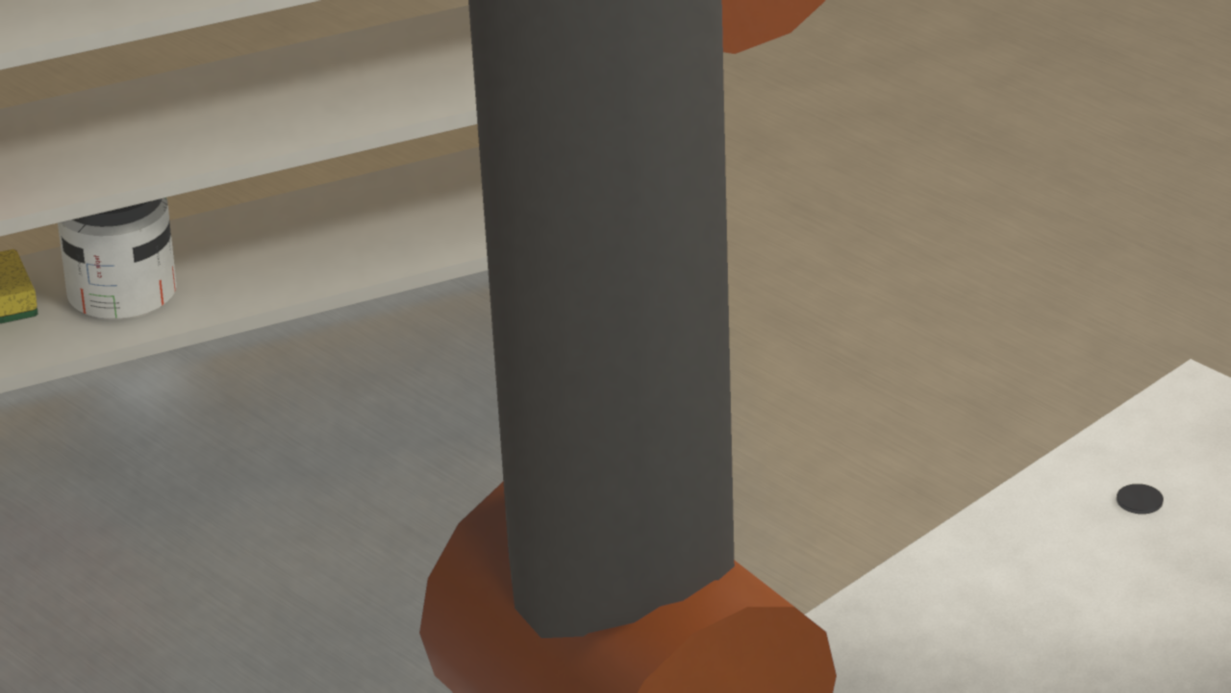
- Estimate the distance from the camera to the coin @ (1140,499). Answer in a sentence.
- It's roughly 1.24 m from the lens.
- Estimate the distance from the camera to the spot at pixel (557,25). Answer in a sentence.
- It's roughly 0.75 m from the lens.
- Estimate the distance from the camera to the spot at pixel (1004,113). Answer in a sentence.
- It's roughly 2.86 m from the lens.
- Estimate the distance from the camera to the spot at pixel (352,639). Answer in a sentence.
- It's roughly 2.24 m from the lens.
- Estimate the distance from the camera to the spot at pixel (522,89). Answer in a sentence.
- It's roughly 0.76 m from the lens.
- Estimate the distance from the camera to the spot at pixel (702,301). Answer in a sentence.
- It's roughly 0.80 m from the lens.
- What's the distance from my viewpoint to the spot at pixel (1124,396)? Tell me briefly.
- Roughly 2.48 m from the viewpoint.
